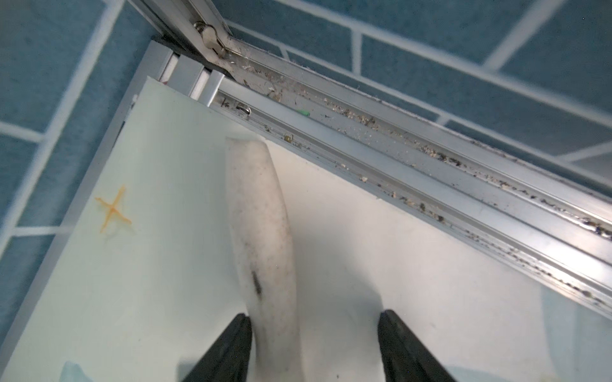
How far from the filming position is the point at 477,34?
9.1cm

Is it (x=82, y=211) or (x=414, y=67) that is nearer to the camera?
(x=414, y=67)

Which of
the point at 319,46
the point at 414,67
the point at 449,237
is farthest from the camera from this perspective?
the point at 319,46

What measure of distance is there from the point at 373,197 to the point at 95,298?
17.9cm

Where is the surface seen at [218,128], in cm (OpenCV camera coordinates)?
(-5.4, -3.8, 13.0)

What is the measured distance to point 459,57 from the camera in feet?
0.341

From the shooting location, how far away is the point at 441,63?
0.112 m

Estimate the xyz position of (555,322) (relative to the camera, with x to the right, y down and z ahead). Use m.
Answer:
(0.102, 0.048, 0.088)

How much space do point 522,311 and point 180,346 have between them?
0.546ft

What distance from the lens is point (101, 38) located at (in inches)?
5.59

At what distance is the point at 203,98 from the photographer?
6.56 inches

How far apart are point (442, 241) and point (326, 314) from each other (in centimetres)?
6.2

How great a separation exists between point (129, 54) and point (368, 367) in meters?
0.241

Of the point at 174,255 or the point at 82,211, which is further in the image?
the point at 82,211

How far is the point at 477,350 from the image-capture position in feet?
0.300

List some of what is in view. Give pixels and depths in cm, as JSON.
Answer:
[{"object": "slim cream handle", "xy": [262, 231], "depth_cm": 8.5}]

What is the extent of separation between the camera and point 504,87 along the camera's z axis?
0.346 ft

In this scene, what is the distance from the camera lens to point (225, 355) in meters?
0.070
